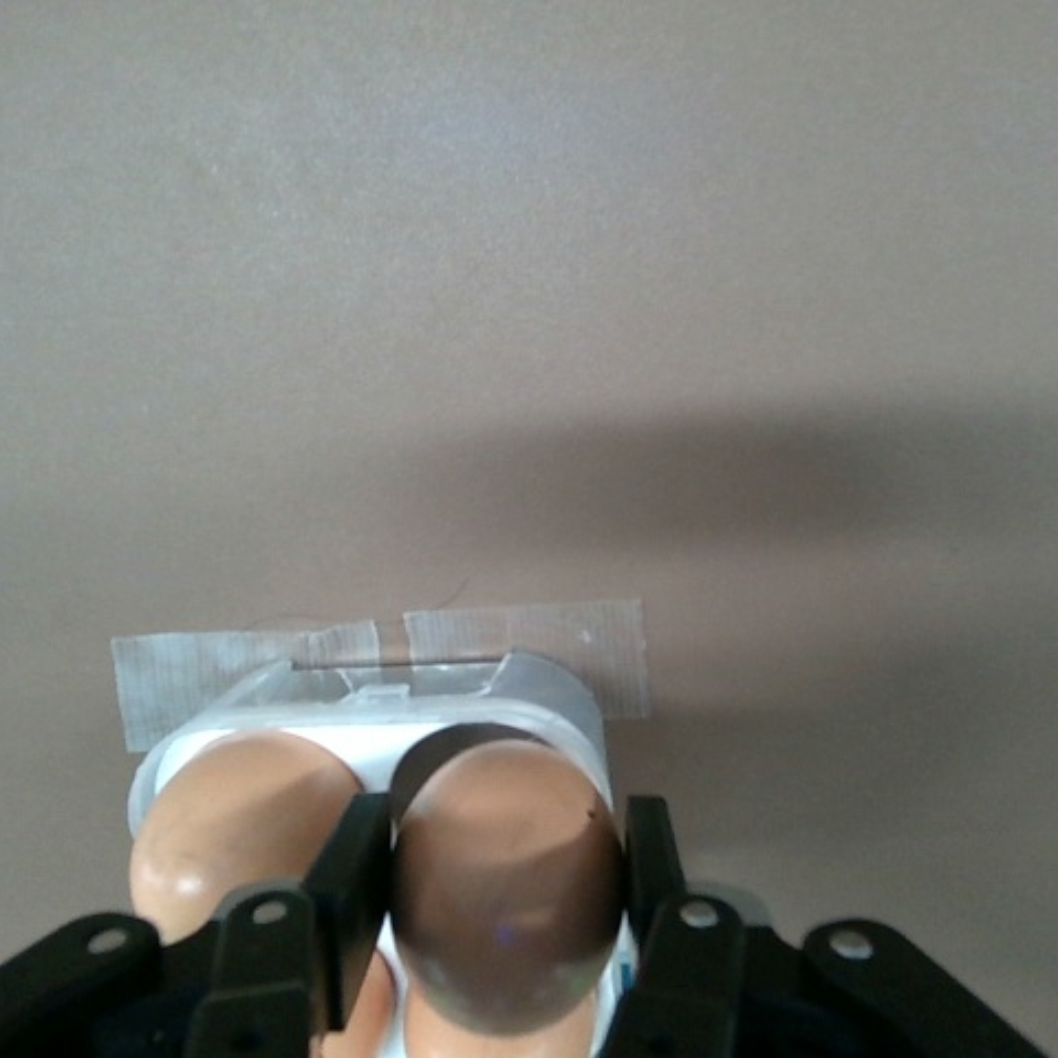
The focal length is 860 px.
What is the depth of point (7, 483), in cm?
20.4
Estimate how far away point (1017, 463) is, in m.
0.192
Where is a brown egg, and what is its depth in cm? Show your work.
Position in the image: (505, 898)
Opposite edges: (395, 888), (620, 888)
Apparent size = 620 - 395 = 225 px
Real size ≈ 3.7 cm
Depth = focal length · real size / apparent size = 860 · 3.7 / 225 = 14.1 cm
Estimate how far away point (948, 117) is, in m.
0.176
